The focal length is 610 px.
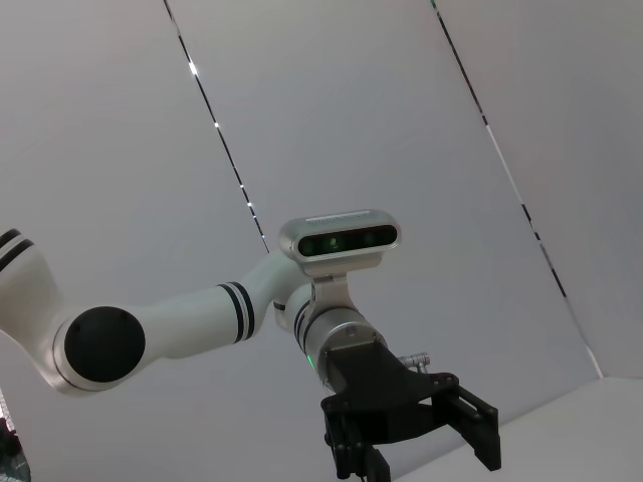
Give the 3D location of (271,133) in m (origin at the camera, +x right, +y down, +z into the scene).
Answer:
(-0.089, -0.172, 0.953)

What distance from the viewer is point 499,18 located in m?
0.903

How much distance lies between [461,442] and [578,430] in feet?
0.620

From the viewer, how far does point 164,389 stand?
2.890 feet

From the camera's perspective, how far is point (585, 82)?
2.587 feet

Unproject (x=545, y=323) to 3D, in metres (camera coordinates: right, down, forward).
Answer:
(0.342, 0.129, 0.967)

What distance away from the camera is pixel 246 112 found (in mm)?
951

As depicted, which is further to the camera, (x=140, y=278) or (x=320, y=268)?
(x=140, y=278)

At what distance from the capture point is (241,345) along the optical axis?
0.903 metres

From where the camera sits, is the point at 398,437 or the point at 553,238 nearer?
the point at 398,437

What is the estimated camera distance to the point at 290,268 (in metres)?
0.559

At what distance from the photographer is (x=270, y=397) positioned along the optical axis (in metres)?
0.899

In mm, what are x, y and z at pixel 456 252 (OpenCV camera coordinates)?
(204, 16, 968)

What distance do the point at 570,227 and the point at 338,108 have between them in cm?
39.9

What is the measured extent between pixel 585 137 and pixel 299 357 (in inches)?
19.95

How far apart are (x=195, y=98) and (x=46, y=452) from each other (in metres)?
0.550

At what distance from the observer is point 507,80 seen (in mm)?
934

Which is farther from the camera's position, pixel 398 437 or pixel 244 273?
pixel 244 273

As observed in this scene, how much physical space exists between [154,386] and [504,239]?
0.582 meters

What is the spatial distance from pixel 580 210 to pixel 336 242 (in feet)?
1.722

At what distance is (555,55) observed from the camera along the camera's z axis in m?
0.824

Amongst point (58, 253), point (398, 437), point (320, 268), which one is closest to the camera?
point (398, 437)

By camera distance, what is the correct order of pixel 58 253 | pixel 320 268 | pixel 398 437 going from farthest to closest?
pixel 58 253
pixel 320 268
pixel 398 437
